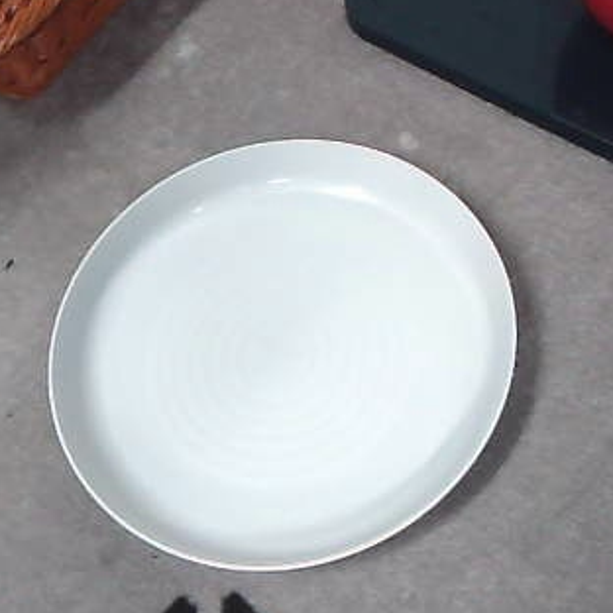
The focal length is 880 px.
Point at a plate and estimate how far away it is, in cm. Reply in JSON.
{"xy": [283, 352], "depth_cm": 36.2}
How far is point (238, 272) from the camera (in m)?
0.380
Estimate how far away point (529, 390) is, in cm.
33.3
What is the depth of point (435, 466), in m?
0.325
